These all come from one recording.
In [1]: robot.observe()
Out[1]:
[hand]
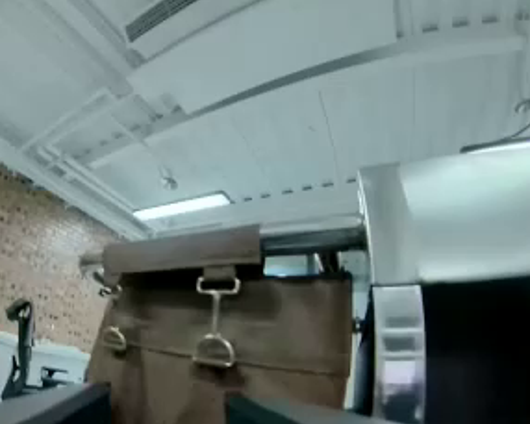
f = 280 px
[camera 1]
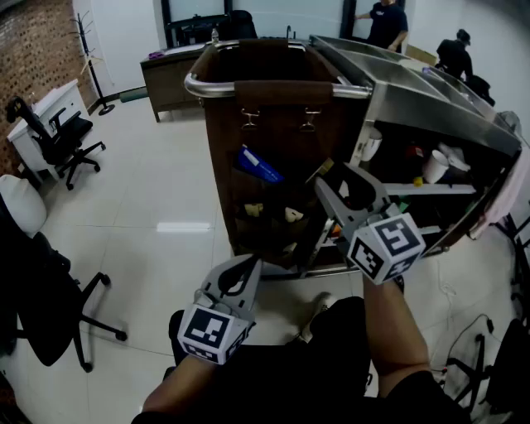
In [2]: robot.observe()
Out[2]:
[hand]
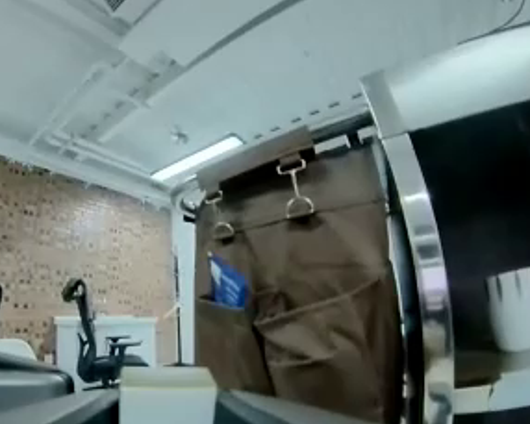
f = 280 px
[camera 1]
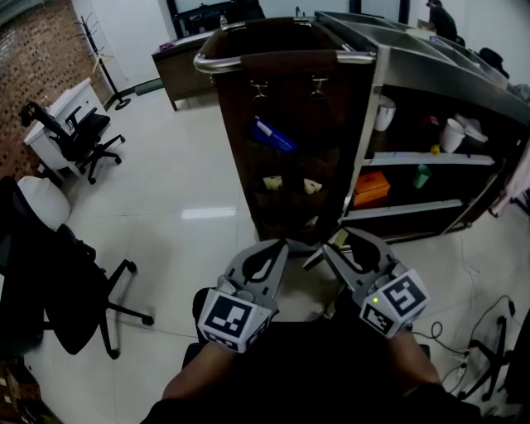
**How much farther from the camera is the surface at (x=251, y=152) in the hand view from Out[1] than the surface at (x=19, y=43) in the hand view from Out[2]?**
1.34 m

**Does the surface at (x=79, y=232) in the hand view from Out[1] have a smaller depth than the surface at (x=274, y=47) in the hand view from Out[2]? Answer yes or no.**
no

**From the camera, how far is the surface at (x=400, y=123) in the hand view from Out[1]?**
2.53 m

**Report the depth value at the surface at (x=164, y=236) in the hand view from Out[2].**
3.87 m

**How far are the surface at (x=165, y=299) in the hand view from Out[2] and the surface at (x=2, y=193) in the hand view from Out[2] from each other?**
2.49 m

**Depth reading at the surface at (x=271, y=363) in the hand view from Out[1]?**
0.17 m

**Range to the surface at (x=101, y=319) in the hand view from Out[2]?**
2.23 m

